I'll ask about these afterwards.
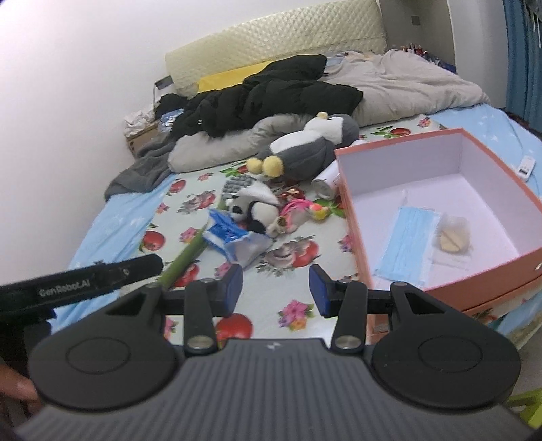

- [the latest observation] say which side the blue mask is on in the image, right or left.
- Right.
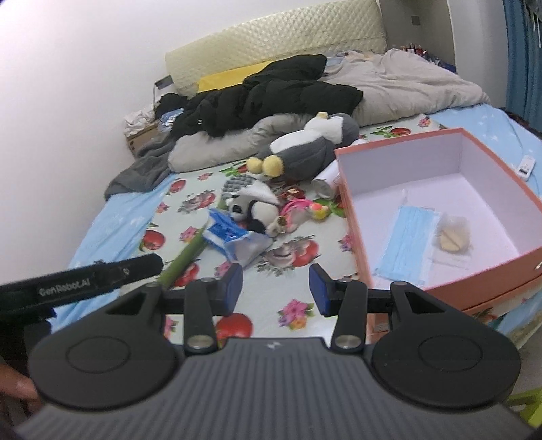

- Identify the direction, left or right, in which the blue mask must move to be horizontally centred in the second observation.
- Left.
